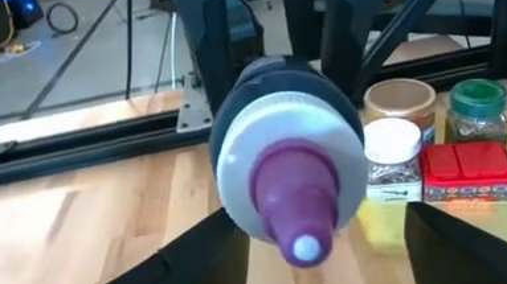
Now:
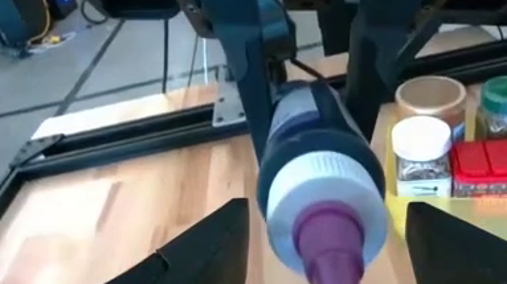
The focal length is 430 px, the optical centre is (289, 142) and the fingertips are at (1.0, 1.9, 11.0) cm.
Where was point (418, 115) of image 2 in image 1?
[388, 117]
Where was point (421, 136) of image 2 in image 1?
[391, 138]
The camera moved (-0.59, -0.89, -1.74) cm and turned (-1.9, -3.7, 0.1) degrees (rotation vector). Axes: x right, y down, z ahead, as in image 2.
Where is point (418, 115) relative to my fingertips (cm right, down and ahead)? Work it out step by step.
Match in image 1: (388, 117)
Lens distortion: small
Without the rotation = (388, 117) rotated by (1.9, 3.7, -0.1) degrees = (418, 102)
Disparity in y = 102 - 115 = -13 px
Pixels from centre = 102 - 142 = -40 px
Depth = (focal length * move down - pixels from centre * move ahead) / disparity = (430 * (-0.89) - (-40) * (-1.74)) / (-13) = (-382.7 - 69.6) / (-13) = -452.3 / (-13) = 34.8 cm
Right of the camera = (x - centre x) * depth / focal length = (418 - 289) * 34.8 / 430 = 10.4 cm
Down from the camera = (y - centre y) * depth / focal length = (115 - 142) * 34.8 / 430 = -2.2 cm
Offset = (right, down, depth) - fingertips = (10.4, -2.2, 34.8) - (1.0, 1.9, 11.0) = (9.4, -4.1, 23.8) cm
Between the fingers? no
